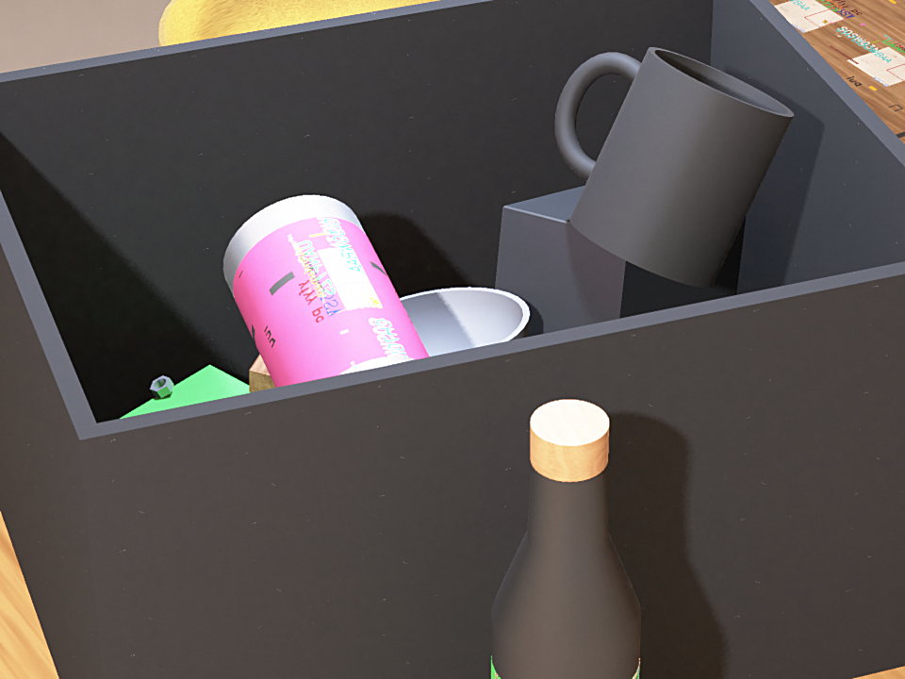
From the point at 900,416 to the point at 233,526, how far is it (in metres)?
0.299

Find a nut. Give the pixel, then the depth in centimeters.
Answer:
[161, 387], 141.3 centimeters

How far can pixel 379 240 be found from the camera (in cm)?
146.6

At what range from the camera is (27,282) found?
1.203 m

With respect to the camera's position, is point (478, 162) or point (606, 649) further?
point (478, 162)

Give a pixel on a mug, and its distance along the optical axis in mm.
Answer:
(671,161), 1270 mm

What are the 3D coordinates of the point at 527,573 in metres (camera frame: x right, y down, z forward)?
(0.029, 0.092, 1.125)

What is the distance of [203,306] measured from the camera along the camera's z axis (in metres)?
1.451

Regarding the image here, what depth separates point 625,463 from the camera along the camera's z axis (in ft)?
3.965

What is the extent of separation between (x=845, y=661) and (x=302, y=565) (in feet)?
0.928

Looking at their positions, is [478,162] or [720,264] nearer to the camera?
[720,264]

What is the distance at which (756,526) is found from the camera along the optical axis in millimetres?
1253

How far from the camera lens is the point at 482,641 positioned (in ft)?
4.056

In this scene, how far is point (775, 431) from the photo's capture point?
4.025 ft

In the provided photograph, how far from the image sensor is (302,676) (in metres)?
1.213

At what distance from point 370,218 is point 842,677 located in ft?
1.105

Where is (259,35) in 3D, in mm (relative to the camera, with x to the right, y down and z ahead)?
(-93, -146, 1383)

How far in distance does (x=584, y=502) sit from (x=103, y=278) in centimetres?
40.1

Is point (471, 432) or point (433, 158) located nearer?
point (471, 432)
